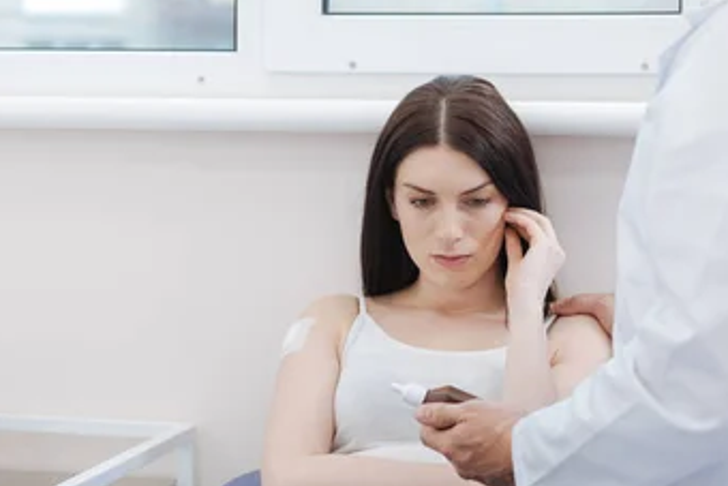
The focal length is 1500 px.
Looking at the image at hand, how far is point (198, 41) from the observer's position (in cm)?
262

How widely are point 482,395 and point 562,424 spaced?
68 centimetres

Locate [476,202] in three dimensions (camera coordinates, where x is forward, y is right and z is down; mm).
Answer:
(2156, 161, -58)

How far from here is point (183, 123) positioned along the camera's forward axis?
239cm

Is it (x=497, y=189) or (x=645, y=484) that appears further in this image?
(x=497, y=189)

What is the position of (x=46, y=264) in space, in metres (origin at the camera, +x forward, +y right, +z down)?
(2.51, -0.53, 0.04)

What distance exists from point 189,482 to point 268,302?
32 centimetres

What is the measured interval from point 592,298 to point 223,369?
25.1 inches

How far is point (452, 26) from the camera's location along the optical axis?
2450mm

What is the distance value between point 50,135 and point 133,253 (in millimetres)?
241

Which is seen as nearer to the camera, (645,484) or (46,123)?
(645,484)

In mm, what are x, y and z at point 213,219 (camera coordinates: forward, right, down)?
(2454, -247, -38)

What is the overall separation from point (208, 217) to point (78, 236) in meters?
0.23

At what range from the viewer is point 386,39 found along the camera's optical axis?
2468mm

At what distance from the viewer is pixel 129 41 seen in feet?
8.76

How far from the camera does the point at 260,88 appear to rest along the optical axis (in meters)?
2.52

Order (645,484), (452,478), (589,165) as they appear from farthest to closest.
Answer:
(589,165) > (452,478) > (645,484)

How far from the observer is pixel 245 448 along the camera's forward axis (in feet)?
8.08

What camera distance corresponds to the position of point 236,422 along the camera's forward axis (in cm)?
247

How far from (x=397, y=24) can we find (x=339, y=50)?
0.10 meters

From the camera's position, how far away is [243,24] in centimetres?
253

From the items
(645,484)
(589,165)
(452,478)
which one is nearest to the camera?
(645,484)

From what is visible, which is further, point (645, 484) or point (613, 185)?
point (613, 185)
